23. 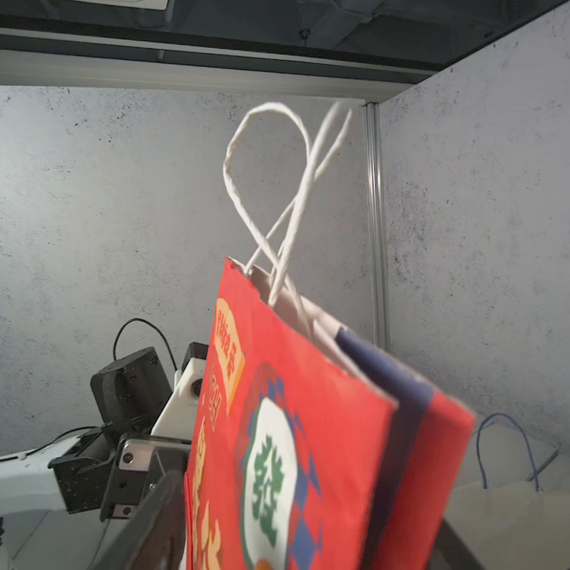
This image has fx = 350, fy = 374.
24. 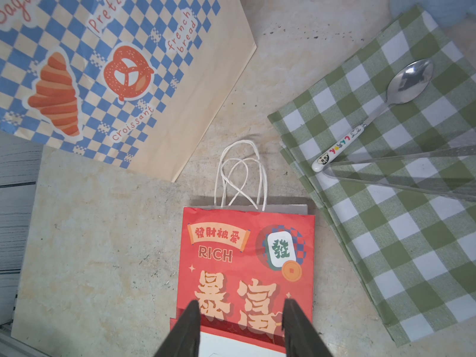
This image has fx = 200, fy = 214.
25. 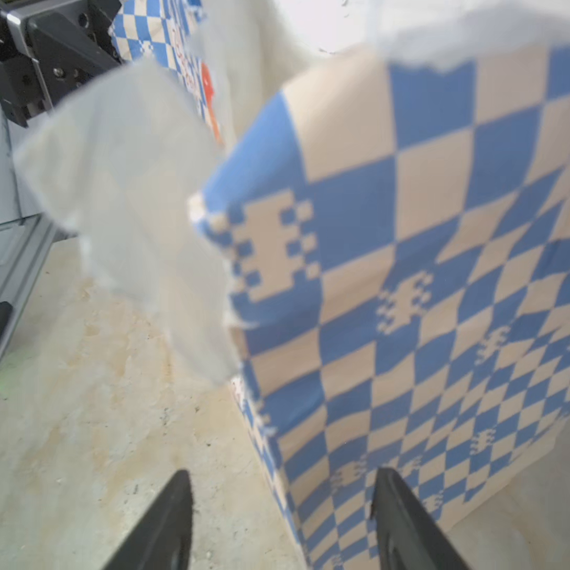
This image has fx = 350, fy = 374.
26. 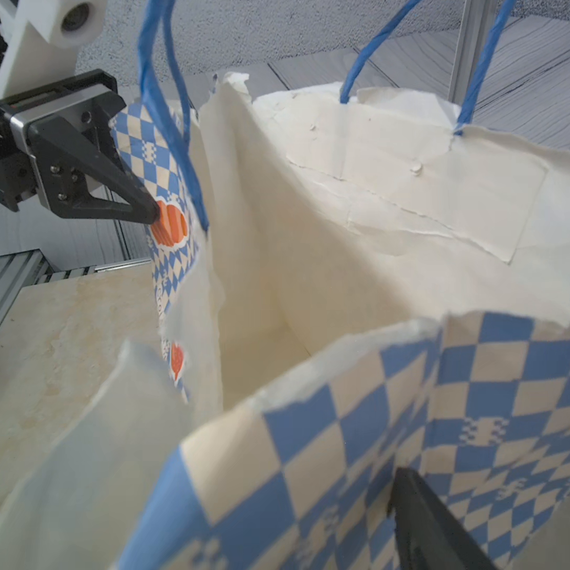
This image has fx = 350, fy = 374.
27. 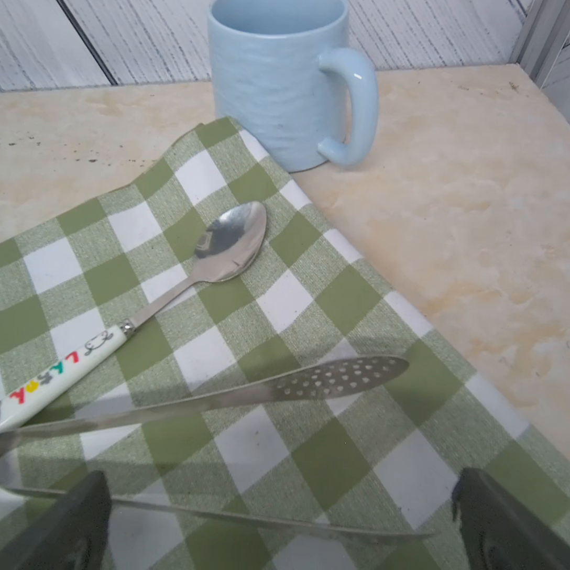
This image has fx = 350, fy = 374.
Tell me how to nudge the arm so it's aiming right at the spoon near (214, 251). Move 0.041 m to the left and 0.014 m up.
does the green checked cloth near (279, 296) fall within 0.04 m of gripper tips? No.
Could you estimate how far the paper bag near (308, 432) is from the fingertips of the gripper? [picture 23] The gap is 0.036 m.
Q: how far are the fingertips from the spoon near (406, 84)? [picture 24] The spoon near (406, 84) is 0.304 m away.
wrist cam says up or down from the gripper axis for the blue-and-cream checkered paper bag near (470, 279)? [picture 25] Up, in its own frame.
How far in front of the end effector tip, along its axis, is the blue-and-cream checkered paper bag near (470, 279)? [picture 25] 0.005 m or so.
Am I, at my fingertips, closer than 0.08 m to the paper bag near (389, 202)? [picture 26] No.
